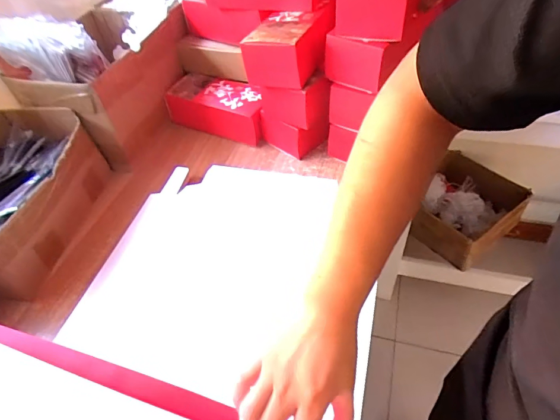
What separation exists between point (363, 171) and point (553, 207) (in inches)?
51.92

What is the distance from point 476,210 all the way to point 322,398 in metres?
1.07

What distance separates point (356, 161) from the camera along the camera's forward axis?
321 millimetres

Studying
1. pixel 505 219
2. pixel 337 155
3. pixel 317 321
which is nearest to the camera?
pixel 317 321

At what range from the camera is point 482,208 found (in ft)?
3.93

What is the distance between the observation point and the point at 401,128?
0.963ft

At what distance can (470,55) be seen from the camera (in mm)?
250

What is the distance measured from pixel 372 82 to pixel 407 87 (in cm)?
25.8

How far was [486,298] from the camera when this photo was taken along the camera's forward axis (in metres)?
1.23

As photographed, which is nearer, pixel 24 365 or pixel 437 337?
pixel 24 365

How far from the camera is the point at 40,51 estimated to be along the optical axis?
19.89 inches

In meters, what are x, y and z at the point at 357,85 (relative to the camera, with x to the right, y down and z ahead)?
(0.111, -0.178, 0.549)

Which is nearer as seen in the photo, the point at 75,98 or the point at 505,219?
the point at 75,98

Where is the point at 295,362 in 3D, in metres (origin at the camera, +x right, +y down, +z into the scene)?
(0.012, 0.125, 0.316)

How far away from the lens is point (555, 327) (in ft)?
0.83

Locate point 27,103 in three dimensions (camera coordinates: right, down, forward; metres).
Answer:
(-0.384, -0.162, 0.583)

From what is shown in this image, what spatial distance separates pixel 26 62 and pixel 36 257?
10.36 inches

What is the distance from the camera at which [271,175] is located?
24.28 inches

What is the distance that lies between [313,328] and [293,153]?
398 millimetres

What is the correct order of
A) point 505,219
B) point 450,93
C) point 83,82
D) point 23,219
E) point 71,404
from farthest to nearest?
point 505,219, point 83,82, point 23,219, point 71,404, point 450,93

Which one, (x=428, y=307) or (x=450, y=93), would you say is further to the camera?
(x=428, y=307)

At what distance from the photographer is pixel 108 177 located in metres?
0.64

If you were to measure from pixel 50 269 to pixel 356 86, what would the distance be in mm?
497
